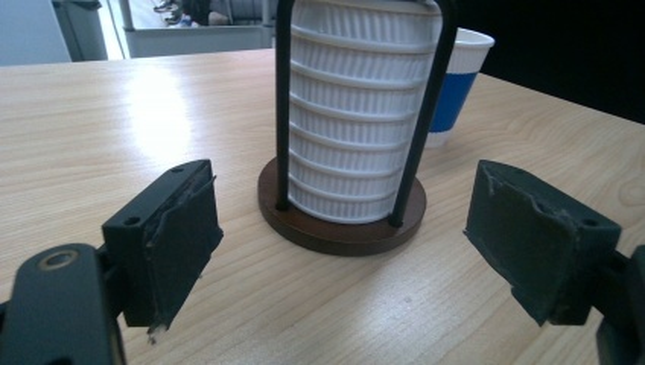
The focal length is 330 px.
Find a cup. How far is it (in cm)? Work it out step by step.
Pixel: (460, 76)
Edge pixels: (444, 142), (477, 33)
Size in the image = √((477 − 444)² + (142 − 33)²) = 114 px
True size ≈ 9.3 cm
Depth = focal length × true size ÷ size in the image = 330 × 9.3 ÷ 114 = 26.9 cm
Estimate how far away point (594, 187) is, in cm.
25.8
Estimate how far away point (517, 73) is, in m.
0.639
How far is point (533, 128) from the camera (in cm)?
35.1
